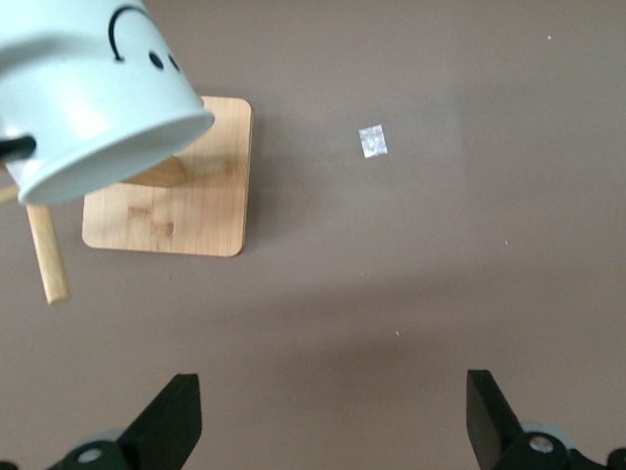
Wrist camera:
1. How far forward until the jaws are level with the white cup at (x=87, y=80)?
28 mm
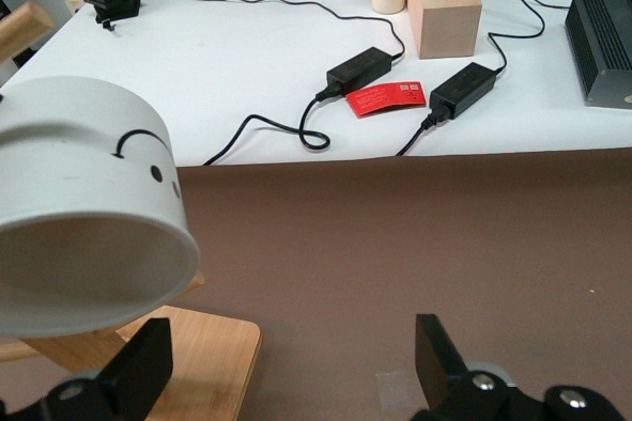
2. How far forward until the jaws are level with the white cup at (x=87, y=245)?
43 mm
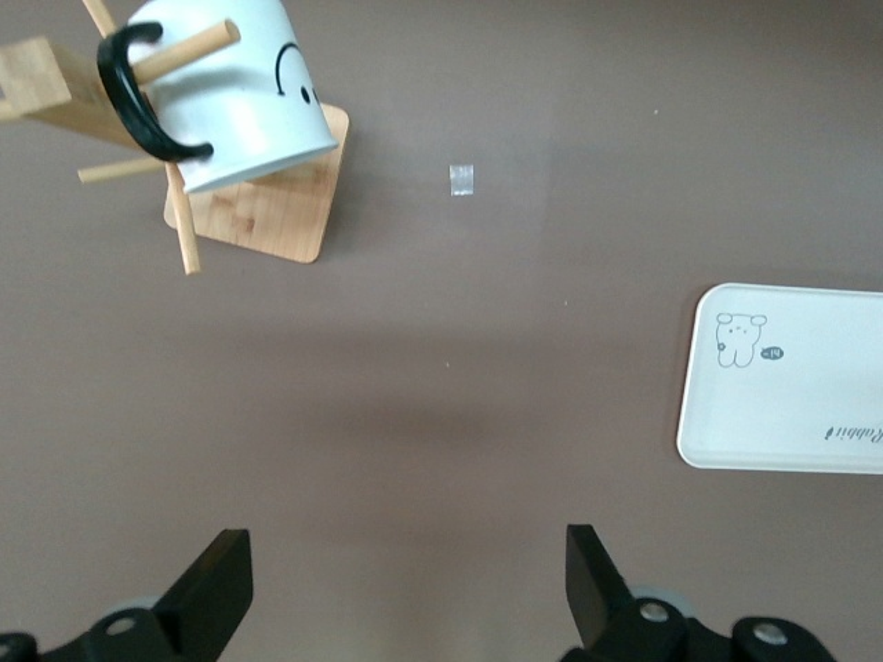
3. How far forward until the jaws are level with the white cup at (x=246, y=102)?
126 mm
